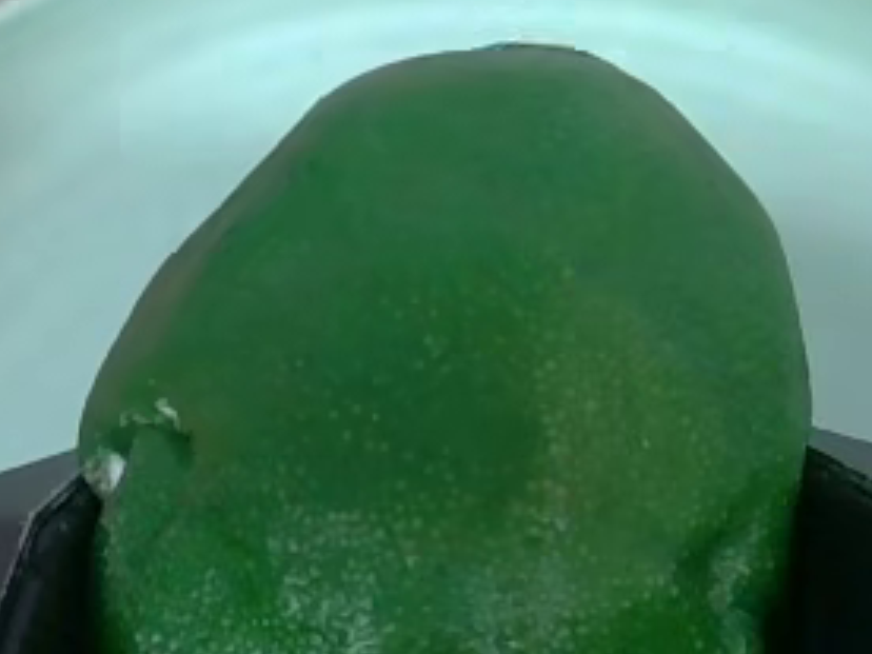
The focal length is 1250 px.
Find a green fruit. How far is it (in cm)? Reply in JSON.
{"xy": [443, 434], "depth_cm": 7.5}
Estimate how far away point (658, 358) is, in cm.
8.1
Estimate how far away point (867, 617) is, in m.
0.078
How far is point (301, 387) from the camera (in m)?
0.078
